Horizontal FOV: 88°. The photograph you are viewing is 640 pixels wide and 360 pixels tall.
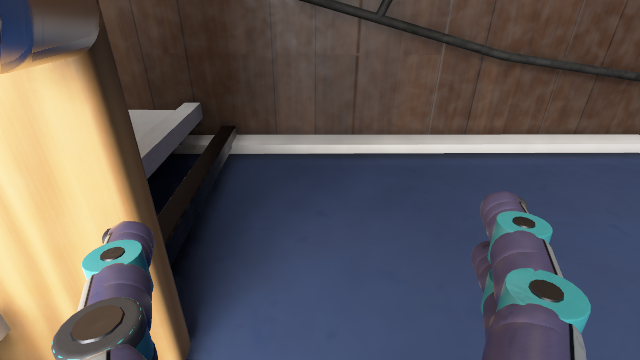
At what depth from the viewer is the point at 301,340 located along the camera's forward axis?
0.487 metres

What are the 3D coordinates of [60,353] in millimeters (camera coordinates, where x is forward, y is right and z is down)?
(65, -51, 34)

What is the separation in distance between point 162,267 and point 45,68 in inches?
8.93

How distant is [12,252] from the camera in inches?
13.07

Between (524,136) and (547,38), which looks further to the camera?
(524,136)

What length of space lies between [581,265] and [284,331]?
22.68 inches

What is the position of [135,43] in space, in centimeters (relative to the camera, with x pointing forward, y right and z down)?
(97.6, -54.6, -40.4)

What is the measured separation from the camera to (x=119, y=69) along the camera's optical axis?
100.9 centimetres

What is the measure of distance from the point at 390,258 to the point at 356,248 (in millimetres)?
70

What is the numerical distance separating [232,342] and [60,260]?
25.3cm

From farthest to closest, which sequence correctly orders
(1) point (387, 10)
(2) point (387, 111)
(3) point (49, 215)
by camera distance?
(2) point (387, 111) → (1) point (387, 10) → (3) point (49, 215)

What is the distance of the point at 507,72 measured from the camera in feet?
3.445

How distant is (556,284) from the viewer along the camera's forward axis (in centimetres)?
6.9

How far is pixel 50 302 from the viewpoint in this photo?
366 mm

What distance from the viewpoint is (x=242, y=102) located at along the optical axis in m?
1.069

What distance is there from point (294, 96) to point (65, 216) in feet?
2.710

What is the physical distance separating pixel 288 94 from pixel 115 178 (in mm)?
815

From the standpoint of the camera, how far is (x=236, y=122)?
1.100m

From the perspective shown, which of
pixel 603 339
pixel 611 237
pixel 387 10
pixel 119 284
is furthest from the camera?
pixel 387 10

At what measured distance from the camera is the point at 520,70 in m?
1.048

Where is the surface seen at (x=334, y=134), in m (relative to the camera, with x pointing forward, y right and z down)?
(1.131, 0.050, -0.156)

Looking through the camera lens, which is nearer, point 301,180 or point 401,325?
point 401,325
